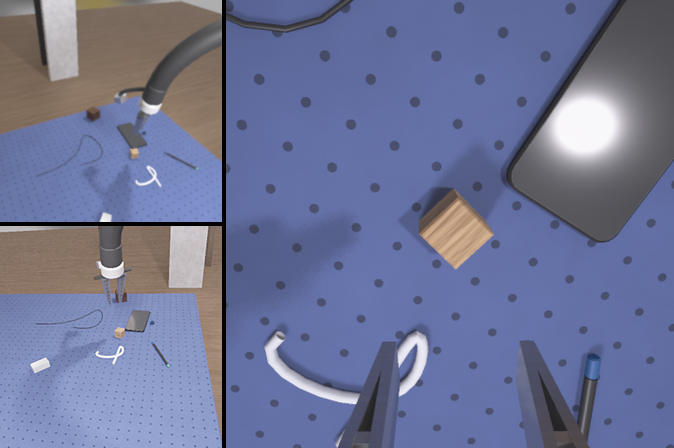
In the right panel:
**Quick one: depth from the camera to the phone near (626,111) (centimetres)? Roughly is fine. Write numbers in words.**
Twenty-two centimetres

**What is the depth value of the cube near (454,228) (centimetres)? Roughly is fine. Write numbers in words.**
Twenty-one centimetres

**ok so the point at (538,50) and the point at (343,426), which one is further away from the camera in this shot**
The point at (343,426)

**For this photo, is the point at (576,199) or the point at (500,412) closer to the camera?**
The point at (576,199)

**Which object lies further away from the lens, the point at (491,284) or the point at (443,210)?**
The point at (491,284)

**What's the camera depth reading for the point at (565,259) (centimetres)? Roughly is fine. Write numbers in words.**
Twenty-five centimetres

